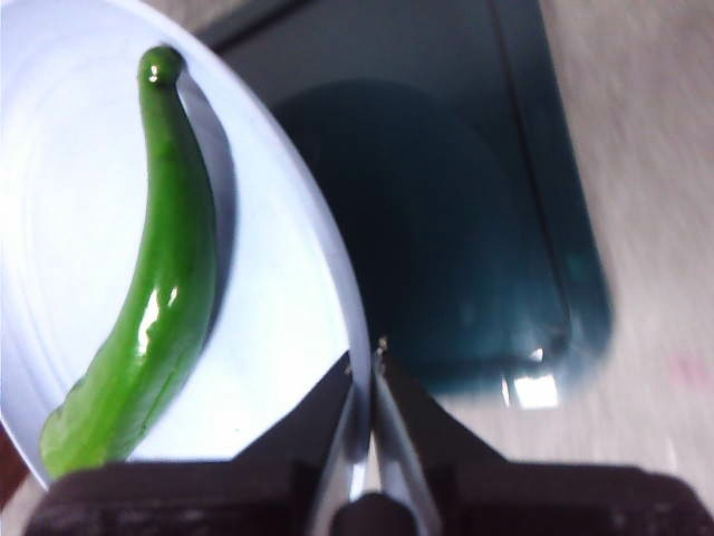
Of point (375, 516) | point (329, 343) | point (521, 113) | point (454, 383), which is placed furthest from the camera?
point (454, 383)

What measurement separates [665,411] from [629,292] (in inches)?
1.55

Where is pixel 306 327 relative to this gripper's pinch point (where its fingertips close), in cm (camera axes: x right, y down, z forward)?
(-1.7, -0.8, 1.1)

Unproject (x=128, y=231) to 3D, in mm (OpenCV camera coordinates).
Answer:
(-81, -12, 172)

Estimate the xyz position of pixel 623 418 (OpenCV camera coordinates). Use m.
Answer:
(0.084, 0.049, 0.165)

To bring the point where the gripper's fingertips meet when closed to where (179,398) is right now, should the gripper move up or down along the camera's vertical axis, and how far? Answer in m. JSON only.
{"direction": "down", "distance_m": 0.021}

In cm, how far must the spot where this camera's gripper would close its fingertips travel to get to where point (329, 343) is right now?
1.3

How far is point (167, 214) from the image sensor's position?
13.8cm

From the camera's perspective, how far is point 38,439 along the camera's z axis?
20.9cm

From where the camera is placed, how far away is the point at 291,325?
14.8 cm

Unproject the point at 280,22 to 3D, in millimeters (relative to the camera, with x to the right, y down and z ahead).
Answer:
(-34, -96, 200)

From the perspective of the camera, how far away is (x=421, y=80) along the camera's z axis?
0.177 m

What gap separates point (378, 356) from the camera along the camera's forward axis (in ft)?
0.407

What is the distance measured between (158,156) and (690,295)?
0.518 feet

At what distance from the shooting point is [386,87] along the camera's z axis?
183mm

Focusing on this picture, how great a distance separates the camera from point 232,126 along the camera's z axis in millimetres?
137

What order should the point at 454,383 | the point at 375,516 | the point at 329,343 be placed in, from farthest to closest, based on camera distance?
the point at 454,383
the point at 329,343
the point at 375,516

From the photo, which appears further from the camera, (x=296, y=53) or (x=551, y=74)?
(x=296, y=53)

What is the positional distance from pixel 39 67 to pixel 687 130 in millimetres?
199

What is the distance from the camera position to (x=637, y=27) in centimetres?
14.7

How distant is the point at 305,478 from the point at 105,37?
139 millimetres

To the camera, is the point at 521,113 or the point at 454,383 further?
the point at 454,383

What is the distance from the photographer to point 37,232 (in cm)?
20.0

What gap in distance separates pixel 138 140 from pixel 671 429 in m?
0.189

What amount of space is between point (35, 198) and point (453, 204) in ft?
0.519

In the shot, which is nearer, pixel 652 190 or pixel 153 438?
pixel 652 190

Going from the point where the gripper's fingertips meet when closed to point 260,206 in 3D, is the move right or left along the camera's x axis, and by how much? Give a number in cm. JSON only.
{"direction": "left", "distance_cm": 2.9}
